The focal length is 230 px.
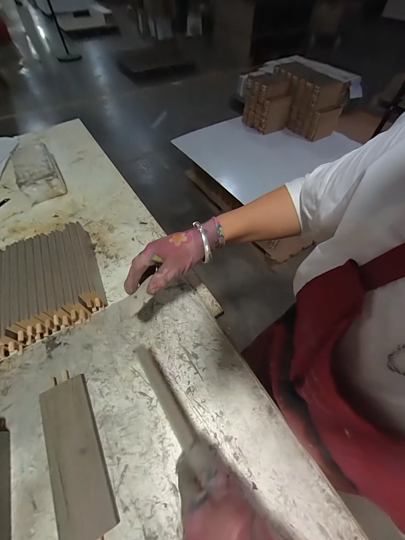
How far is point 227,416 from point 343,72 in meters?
2.326

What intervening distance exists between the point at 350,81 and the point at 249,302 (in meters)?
1.804

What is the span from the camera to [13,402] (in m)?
0.365

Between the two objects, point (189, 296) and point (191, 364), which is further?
point (189, 296)

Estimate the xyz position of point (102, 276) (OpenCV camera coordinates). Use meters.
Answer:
(-0.229, 0.018, 0.527)

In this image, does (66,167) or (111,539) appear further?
(66,167)

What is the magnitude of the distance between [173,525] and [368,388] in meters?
0.306

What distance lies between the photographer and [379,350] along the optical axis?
0.179 metres

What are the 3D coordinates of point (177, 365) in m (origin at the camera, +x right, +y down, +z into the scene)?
(-0.044, 0.168, 0.391)

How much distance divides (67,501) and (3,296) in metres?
0.348

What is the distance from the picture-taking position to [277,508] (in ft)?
0.931

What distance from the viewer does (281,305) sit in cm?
150.2

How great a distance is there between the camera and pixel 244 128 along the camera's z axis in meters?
1.683

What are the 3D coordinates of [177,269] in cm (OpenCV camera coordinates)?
(-3.5, 0.1, 32.4)

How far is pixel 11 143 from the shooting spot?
88.0 cm

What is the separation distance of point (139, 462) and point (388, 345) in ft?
1.152

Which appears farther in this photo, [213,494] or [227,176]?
[227,176]

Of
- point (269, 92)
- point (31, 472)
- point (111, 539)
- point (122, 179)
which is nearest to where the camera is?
point (111, 539)

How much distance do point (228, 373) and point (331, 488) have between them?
0.197 meters

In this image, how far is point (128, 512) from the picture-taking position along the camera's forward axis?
28.5 centimetres

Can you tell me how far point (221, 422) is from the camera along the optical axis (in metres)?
0.341

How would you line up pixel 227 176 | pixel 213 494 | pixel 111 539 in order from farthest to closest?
pixel 227 176 → pixel 111 539 → pixel 213 494

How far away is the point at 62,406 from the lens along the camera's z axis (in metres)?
0.341
